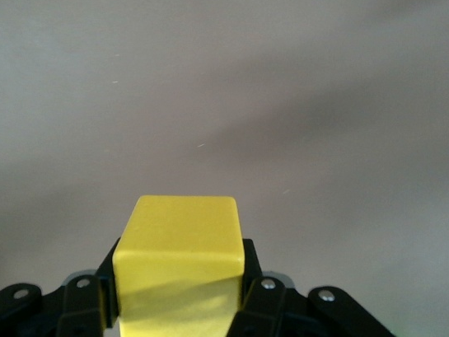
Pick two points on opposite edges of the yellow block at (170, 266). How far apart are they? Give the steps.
Actual span ≈ 5.3 cm
Edge pixels: (114, 266), (243, 266)
Span in the image = 243 - 114 = 129 px
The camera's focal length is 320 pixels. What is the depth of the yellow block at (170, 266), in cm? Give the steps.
Distance from the camera = focal length × actual span / span in the image = 320 × 5.3 / 129 = 13.1 cm
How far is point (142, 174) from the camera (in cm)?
45.9
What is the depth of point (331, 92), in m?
0.45
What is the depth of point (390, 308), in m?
0.58
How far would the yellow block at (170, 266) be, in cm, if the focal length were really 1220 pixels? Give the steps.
Distance from the camera = focal length × actual span / span in the image = 1220 × 5.3 / 129 = 50.1 cm
